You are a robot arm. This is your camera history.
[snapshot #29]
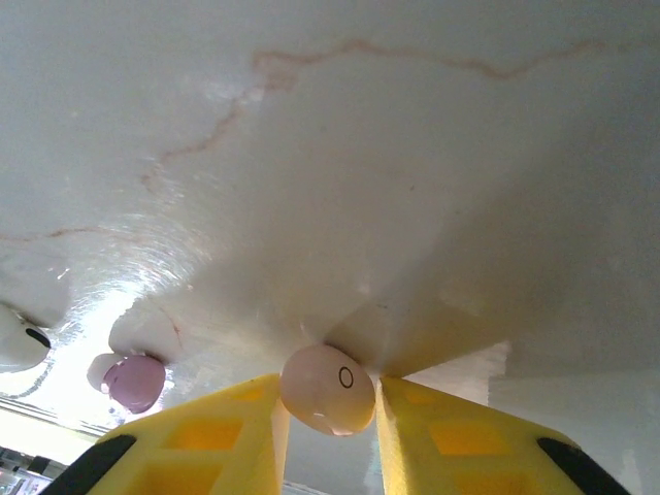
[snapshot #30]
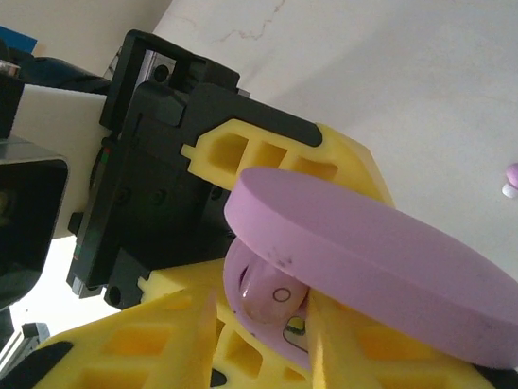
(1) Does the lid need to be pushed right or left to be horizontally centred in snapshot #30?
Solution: Left
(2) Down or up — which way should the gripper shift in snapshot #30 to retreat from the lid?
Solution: Down
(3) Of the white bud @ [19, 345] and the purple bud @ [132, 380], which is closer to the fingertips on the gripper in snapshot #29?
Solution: The purple bud
